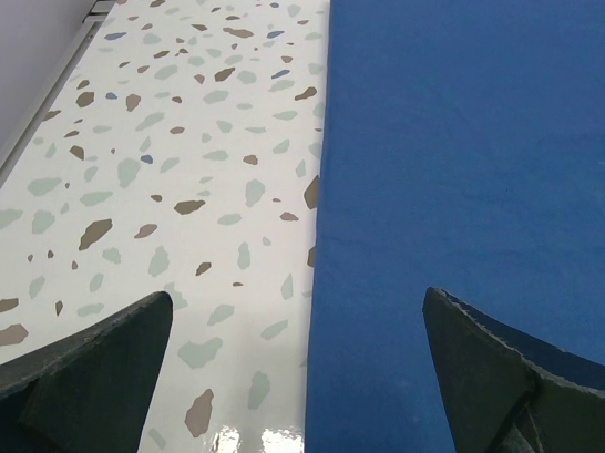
Q1. Relative to the camera, is the spot at pixel <55, 21> nearer than the spot at pixel <567, 260>? Answer yes or no.
A1. no

Q2. Measure the straight-line distance from the spot at pixel <69, 161> to the spot at pixel <567, 260>. Round it.
A2. 13 inches

Q3. I want the one farther from the camera, the spot at pixel <69, 161> or the spot at pixel <126, 230>.
A3. the spot at pixel <69, 161>

Q4. As seen in the photo, which lies farther from the camera: the spot at pixel <135, 315> or the spot at pixel <334, 185>?
A4. the spot at pixel <334, 185>

Q5. Tell me how far into the scene the spot at pixel <195, 243> sits, measured from the camera. Round it.
A5. 10 inches

